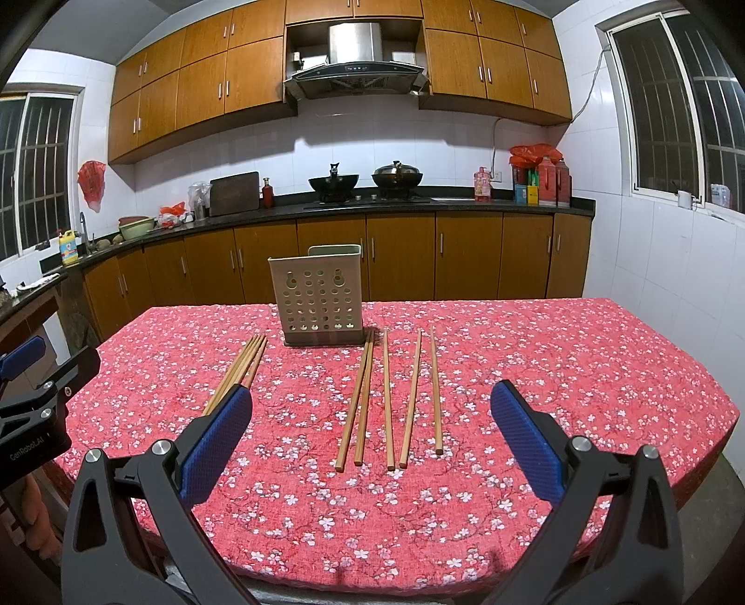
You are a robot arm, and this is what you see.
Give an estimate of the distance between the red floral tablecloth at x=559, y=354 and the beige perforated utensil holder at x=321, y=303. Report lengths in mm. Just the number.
377
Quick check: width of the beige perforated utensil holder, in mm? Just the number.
130
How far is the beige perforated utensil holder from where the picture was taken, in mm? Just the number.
420
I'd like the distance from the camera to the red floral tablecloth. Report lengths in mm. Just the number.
375
